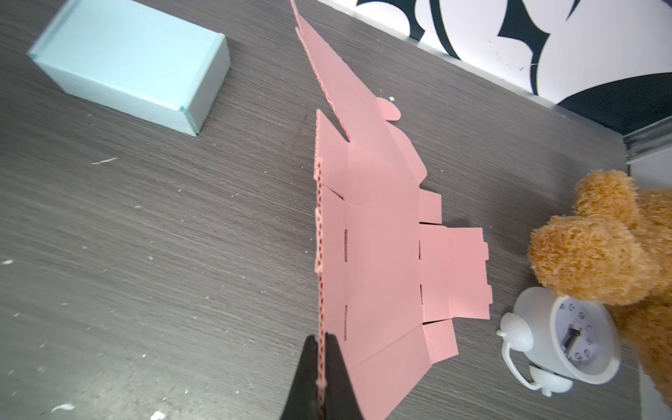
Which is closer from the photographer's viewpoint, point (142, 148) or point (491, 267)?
point (142, 148)

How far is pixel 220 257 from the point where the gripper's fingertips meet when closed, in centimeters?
18.6

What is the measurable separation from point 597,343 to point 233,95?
486mm

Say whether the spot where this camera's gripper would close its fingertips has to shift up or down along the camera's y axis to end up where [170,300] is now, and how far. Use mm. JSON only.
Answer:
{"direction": "down", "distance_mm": 31}

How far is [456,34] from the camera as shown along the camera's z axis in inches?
14.70

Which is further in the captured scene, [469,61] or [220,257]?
[469,61]

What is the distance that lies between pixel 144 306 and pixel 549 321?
0.41m

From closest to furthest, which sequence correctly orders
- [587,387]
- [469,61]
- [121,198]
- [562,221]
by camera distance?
1. [562,221]
2. [121,198]
3. [587,387]
4. [469,61]

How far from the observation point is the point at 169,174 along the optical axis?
0.853ft

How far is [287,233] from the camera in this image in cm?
26.4

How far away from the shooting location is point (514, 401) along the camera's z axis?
0.848 feet

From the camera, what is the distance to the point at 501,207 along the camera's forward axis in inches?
12.49

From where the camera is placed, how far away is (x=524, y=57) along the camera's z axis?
37.0 centimetres

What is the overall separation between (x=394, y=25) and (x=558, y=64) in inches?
10.15

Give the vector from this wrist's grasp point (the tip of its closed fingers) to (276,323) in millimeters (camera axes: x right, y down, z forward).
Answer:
(-44, 57, 146)

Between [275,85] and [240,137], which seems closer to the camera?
[240,137]

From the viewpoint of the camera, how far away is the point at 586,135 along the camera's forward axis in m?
0.38

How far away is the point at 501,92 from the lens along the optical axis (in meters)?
0.37

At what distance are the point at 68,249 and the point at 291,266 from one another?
216 millimetres

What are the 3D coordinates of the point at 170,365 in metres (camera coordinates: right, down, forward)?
(-0.140, 0.134, 0.219)

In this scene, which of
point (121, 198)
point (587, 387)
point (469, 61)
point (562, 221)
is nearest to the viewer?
point (562, 221)

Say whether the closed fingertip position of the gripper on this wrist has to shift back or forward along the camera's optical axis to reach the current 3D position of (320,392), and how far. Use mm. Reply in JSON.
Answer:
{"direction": "back", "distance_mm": 27}

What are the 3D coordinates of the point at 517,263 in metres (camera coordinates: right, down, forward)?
(0.253, 0.062, 0.301)

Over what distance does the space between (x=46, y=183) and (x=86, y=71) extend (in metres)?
0.11

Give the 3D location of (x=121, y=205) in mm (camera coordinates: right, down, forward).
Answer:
(-207, -6, 245)

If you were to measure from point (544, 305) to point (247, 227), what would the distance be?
334 millimetres

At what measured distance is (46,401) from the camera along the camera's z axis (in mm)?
199
